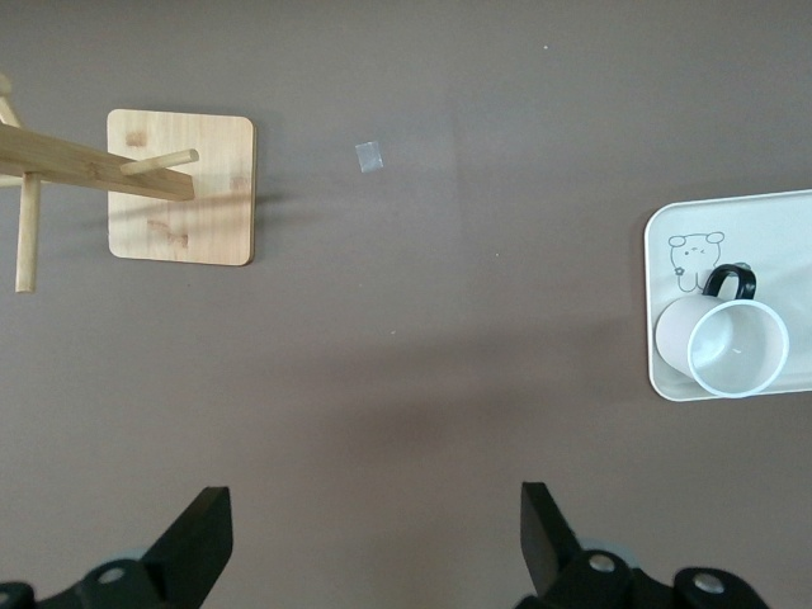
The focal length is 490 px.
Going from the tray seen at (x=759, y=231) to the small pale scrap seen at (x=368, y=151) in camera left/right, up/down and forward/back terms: 42.3 centimetres left, 8.6 centimetres up and 0.4 centimetres forward.
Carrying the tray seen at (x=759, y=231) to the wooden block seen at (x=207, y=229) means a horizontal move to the left in the frame.
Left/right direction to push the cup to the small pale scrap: left.
